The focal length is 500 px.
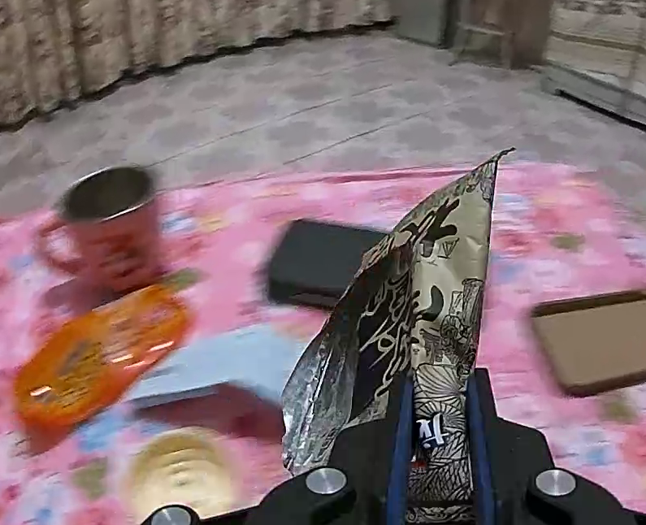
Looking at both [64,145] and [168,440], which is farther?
[64,145]

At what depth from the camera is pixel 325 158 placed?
1516 mm

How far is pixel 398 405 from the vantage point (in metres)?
0.095

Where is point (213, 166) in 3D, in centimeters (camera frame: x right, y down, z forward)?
(-34.3, -28.8, 149.8)

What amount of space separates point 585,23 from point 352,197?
194.9 cm

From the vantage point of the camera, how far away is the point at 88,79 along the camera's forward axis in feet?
6.503

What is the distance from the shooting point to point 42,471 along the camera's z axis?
0.237 metres

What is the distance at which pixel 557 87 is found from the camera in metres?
2.028

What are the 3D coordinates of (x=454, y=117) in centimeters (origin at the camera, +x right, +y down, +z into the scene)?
(47.9, -54.9, 178.8)

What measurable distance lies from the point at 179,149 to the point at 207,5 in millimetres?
1076

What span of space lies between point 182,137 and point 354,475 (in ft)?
5.704

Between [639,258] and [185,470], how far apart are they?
14.58 inches

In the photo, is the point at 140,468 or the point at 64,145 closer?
the point at 140,468

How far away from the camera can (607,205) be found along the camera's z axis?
428 mm

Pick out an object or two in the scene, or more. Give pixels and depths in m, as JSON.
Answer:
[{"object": "brown phone case", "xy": [626, 336], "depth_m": 0.293}, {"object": "pink metal mug", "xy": [110, 235], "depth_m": 0.309}, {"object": "empty foil snack bag", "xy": [415, 316], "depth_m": 0.118}, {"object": "black case", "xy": [322, 267], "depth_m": 0.345}, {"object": "orange snack packet", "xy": [102, 353], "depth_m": 0.291}, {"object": "pink flowered tablecloth", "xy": [643, 454], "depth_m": 0.224}]

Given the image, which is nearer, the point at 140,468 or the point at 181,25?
the point at 140,468

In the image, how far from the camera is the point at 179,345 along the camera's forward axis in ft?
1.020

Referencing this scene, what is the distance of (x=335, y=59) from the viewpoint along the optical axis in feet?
7.746
